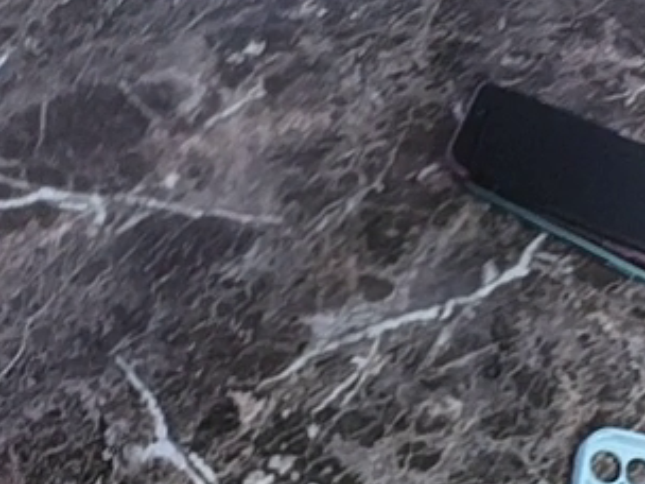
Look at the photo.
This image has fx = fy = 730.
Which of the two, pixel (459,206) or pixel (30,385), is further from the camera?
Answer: pixel (459,206)
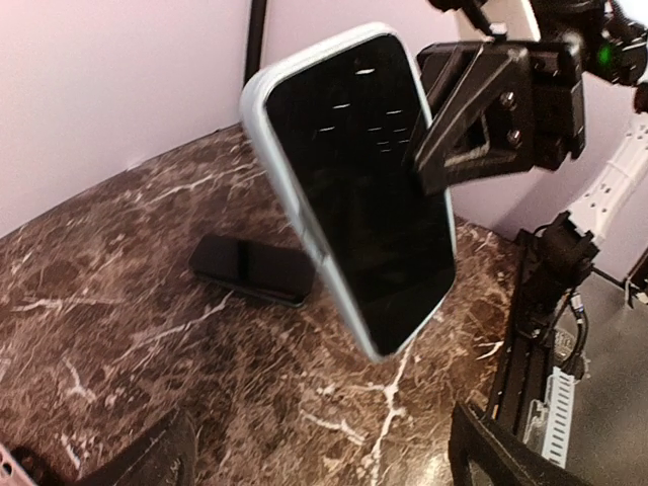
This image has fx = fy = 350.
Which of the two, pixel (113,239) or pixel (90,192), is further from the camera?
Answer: pixel (90,192)
